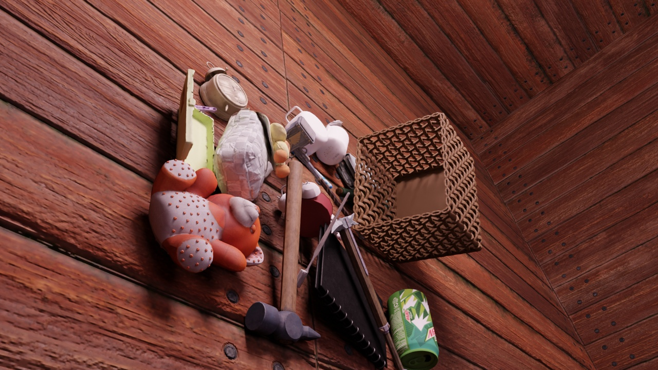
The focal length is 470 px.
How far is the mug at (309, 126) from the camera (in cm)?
112.0
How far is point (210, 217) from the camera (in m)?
0.609
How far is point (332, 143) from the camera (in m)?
1.179
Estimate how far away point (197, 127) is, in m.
0.737
